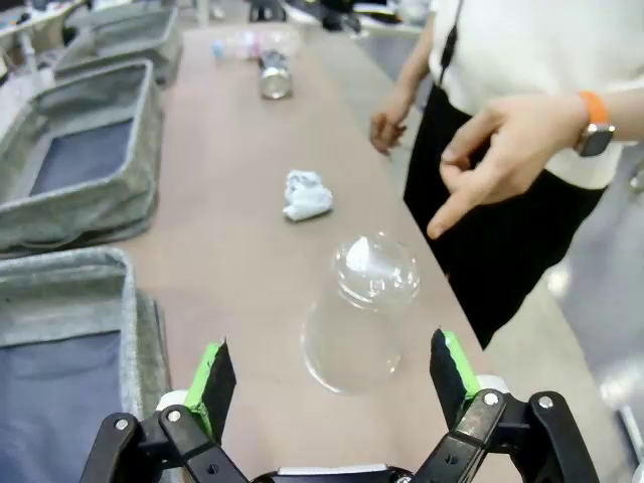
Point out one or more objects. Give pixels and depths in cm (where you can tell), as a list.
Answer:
- paper ball [307,194]: 37.4 cm
- upturned clear cup [361,307]

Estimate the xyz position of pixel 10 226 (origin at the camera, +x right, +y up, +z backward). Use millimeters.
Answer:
(-323, 25, -286)

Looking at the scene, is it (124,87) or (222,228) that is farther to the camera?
(124,87)

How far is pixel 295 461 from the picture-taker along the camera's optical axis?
0.237 meters

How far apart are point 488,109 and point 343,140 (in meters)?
0.243

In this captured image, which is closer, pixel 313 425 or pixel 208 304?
pixel 313 425

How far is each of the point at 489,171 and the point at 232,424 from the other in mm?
278

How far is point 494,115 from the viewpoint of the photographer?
0.899 feet

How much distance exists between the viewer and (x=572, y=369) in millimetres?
1206

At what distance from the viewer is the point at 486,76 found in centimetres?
39.0

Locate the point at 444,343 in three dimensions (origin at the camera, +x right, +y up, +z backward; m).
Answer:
(0.044, -0.033, -0.124)

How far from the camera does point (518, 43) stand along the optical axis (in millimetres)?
332

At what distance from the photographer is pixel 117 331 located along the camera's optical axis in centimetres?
27.7

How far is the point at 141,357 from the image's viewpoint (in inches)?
8.58

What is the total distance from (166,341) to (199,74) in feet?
1.724

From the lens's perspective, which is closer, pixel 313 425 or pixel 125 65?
pixel 313 425

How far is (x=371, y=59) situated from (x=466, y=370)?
10.198 feet

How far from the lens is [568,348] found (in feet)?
4.165
